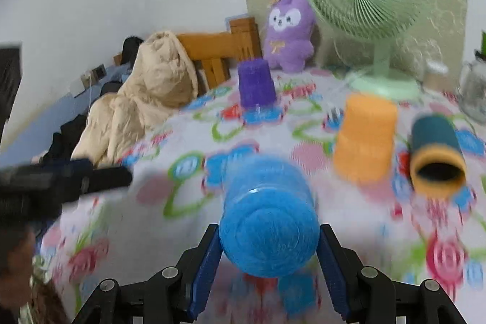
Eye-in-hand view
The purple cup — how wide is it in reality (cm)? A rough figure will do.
6 centimeters

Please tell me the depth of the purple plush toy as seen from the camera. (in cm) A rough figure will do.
46 centimeters

